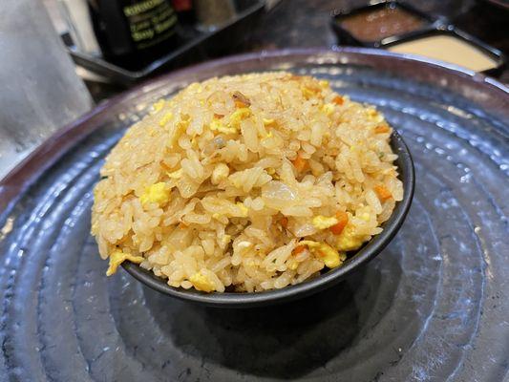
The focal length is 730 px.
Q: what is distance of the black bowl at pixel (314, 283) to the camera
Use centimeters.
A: I'd say 24.7 cm.
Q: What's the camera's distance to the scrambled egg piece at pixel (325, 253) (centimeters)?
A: That's 25.5 cm.
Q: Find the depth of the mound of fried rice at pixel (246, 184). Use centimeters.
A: Its depth is about 25.6 cm.
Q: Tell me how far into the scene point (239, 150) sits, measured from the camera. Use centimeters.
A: Roughly 25.8 cm.
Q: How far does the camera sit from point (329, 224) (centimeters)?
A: Maybe 25.5 cm.
